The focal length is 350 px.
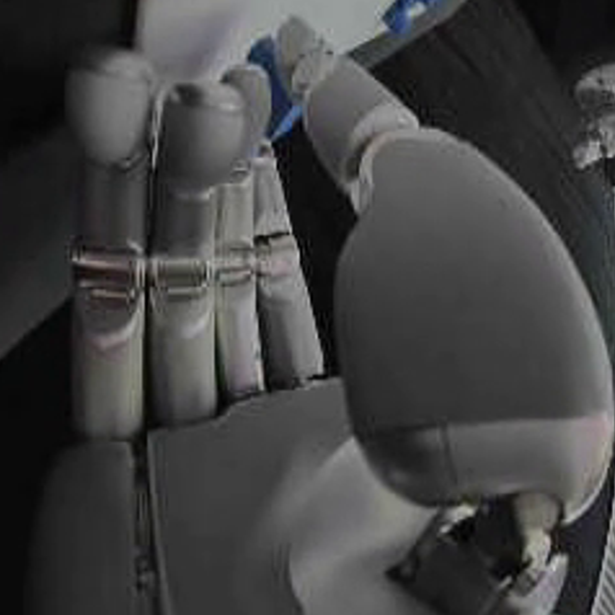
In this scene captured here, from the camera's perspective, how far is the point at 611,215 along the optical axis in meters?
1.893

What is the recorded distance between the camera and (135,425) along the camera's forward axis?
0.088m

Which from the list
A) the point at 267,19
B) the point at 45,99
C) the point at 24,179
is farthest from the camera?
the point at 267,19

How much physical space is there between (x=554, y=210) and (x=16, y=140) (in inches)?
70.90

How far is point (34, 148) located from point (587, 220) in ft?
7.505

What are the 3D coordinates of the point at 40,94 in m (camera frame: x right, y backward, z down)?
(-0.080, -0.076, -0.044)

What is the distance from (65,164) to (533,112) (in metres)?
1.950

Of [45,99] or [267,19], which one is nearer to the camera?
[45,99]

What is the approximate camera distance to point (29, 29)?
0.057m

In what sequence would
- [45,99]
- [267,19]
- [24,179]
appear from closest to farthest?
[45,99]
[24,179]
[267,19]

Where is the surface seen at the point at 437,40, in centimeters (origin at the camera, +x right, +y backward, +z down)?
(50.4, -108.8, -78.9)

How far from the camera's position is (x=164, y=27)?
8.4cm

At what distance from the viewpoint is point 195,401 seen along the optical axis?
0.313 feet

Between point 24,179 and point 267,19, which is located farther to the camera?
point 267,19

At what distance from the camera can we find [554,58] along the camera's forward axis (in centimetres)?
178.5

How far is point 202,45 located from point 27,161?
0.073 m

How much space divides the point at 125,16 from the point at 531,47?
7.860 feet

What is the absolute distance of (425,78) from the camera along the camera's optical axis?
1.010 meters

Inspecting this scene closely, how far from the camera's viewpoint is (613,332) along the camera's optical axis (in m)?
1.584

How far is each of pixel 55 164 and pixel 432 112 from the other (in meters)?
1.118

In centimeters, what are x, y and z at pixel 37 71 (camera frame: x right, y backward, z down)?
(-7.6, -6.9, -4.5)

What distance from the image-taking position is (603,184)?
1.896 meters
